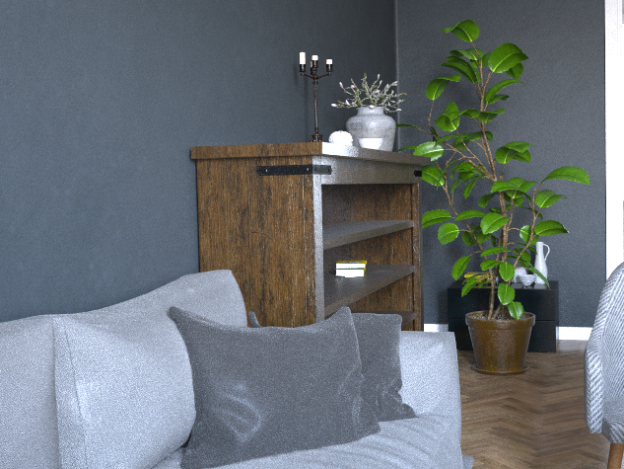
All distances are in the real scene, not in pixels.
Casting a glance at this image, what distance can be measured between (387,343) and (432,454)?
343mm

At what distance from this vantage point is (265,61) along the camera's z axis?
3.58 metres

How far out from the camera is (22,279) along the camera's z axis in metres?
2.07

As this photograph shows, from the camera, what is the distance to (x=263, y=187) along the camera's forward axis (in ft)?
9.35

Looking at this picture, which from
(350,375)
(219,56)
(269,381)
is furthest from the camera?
(219,56)

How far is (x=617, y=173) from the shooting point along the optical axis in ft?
18.0

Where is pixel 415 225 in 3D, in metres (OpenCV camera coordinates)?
(0.53, -0.05, 4.48)

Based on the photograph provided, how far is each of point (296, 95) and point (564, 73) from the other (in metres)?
2.40

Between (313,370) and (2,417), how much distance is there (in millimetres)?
797

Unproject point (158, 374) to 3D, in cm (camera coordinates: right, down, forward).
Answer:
(-32, 30, 186)

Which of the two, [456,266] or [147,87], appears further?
[456,266]

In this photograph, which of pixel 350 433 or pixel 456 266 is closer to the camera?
pixel 350 433

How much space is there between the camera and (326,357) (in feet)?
6.83

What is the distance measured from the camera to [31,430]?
147 centimetres

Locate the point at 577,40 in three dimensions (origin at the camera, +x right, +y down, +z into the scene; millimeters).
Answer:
(1700, -1238, 5553)

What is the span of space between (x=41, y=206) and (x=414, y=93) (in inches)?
161

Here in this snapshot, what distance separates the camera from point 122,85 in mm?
2504

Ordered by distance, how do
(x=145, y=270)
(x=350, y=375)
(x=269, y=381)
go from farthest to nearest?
(x=145, y=270), (x=350, y=375), (x=269, y=381)

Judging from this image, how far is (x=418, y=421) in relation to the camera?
2.29 m

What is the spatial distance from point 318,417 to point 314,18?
266 cm

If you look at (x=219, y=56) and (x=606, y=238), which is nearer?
(x=219, y=56)

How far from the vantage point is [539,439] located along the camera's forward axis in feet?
11.4

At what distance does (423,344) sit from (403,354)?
7cm
